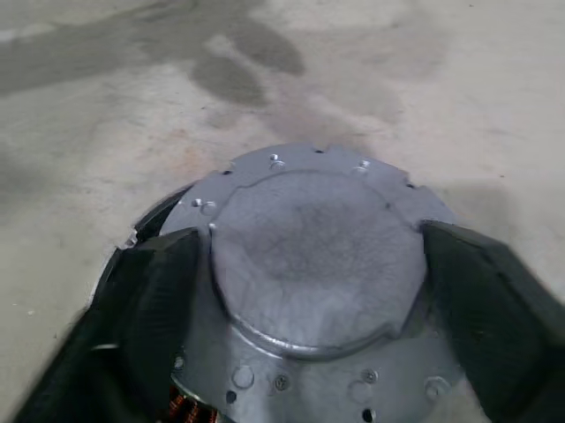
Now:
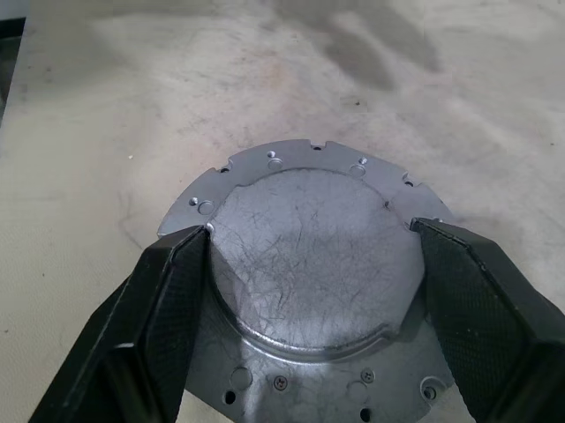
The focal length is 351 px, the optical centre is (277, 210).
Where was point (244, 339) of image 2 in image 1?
moved
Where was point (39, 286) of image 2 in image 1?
out of view
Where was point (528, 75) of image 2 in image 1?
[458, 98]
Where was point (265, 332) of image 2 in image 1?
moved
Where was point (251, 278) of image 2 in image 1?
moved
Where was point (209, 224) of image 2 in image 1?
moved
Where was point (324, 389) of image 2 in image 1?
moved
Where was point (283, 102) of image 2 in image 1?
hidden
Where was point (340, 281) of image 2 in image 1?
moved
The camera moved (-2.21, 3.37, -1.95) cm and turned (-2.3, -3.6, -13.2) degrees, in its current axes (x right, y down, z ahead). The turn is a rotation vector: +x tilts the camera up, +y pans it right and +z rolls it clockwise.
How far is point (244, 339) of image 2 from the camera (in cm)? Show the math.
In image 1: it moved, so can't triangulate
Estimated depth ~ 8.6 cm
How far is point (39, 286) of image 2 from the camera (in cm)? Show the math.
In image 1: out of view, so can't triangulate
Estimated depth ~ 13.6 cm
